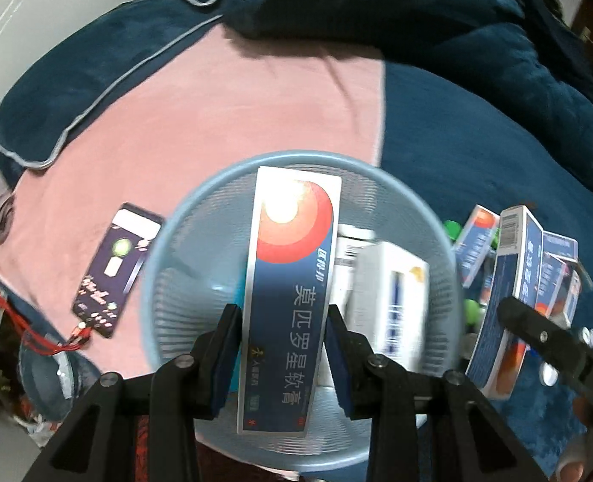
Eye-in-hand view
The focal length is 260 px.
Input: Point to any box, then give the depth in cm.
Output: column 290, row 303, 10.4 cm
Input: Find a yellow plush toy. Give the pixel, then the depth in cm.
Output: I don't see any yellow plush toy in this image.
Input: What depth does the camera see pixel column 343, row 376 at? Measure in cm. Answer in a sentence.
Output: The distance between the lens and pixel column 343, row 376 is 7.4 cm.
